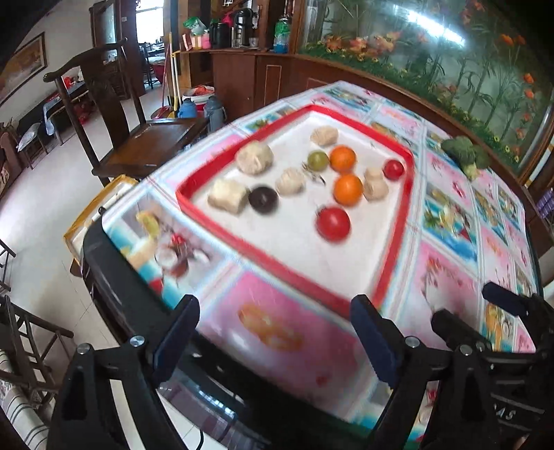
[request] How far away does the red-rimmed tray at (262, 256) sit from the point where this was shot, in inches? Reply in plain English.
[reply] In this image, the depth of the red-rimmed tray at (262, 256) is roughly 6.0 in.
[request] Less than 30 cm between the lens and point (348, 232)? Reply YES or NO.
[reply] YES
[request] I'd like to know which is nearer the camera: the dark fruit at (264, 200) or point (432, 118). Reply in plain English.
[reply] Weighing the dark fruit at (264, 200) against point (432, 118) for camera distance, the nearer is the dark fruit at (264, 200).
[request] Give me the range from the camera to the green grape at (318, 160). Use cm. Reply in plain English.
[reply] Relative to the camera, the green grape at (318, 160) sits at a depth of 23.7 cm.
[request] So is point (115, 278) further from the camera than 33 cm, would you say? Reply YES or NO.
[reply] NO
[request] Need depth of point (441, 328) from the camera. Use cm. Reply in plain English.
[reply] Measured from the camera, point (441, 328) is 9.6 cm away.
